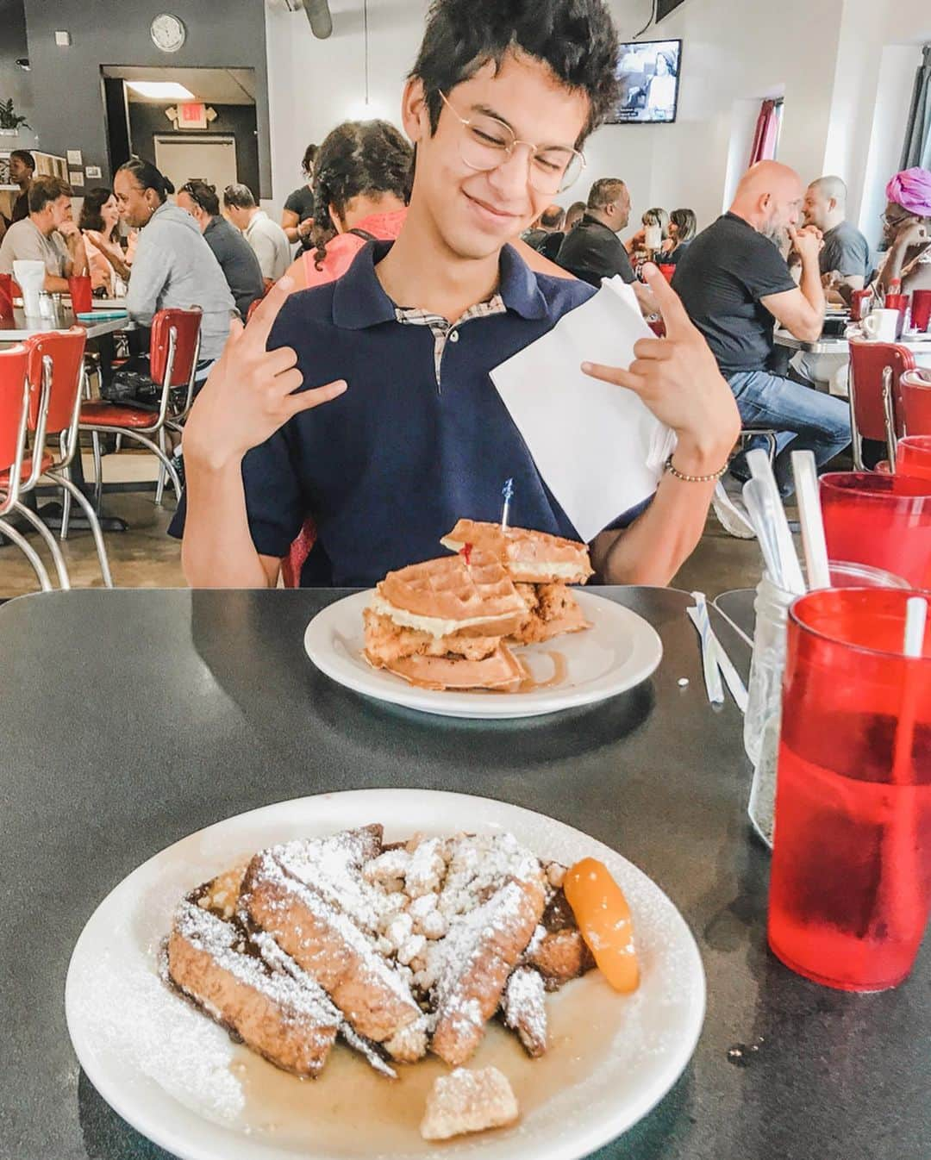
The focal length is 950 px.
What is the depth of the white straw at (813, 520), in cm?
71.8
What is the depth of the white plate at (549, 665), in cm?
105.5
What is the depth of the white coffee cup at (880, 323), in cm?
425.0
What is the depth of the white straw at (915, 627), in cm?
57.8
